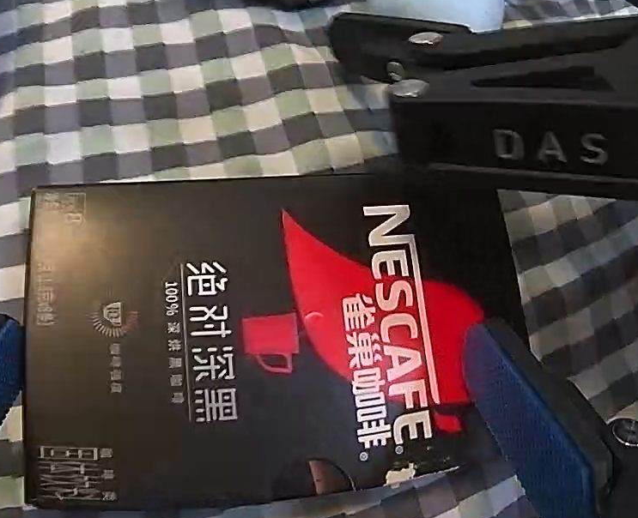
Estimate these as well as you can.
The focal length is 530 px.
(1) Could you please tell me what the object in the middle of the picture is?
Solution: A box of Nescafe coffee
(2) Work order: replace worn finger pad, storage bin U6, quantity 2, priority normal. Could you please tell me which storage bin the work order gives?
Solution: U6
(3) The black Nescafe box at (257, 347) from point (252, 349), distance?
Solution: roughly 0.001 m
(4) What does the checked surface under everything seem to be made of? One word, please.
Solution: Fabric
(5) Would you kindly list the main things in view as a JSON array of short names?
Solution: ["coffee box", "checked cloth", "black arm marked DAS", "blue-padded gripper jaws"]
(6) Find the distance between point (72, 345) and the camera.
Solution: roughly 0.103 m
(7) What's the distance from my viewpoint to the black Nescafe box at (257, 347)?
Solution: roughly 0.111 m
